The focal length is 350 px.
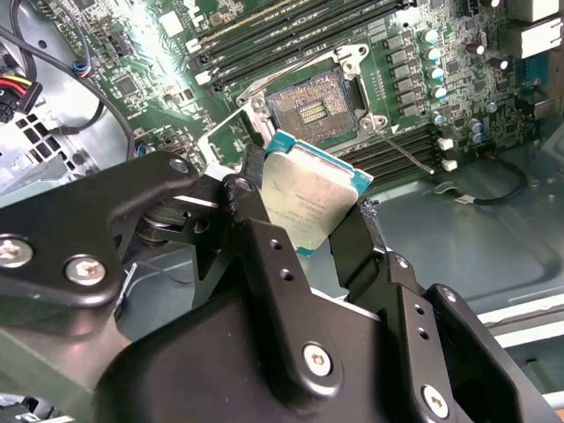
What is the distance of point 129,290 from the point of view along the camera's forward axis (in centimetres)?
34.7

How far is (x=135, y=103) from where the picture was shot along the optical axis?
26.6 centimetres

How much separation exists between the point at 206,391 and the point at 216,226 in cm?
5.9

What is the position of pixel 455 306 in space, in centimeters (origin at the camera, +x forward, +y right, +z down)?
(10.1, 5.1, 2.8)

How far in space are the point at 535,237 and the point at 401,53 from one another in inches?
5.89

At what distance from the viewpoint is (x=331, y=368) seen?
6.2cm

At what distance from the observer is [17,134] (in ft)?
0.838

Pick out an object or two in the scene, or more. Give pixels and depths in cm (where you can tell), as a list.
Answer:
- cpu (308, 198): 14.5 cm
- thin lever (401, 150)

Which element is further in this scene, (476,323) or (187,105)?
(187,105)

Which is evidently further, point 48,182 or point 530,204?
point 530,204

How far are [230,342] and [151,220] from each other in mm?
53

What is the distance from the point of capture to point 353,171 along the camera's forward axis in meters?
0.142

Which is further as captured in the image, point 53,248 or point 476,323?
point 476,323

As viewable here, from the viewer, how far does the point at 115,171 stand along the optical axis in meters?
0.089

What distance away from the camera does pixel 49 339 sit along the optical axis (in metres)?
0.058

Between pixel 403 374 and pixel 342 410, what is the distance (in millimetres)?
16

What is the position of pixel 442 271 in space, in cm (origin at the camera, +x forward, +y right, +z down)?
(22.4, 10.5, 4.0)

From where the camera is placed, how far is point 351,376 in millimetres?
69
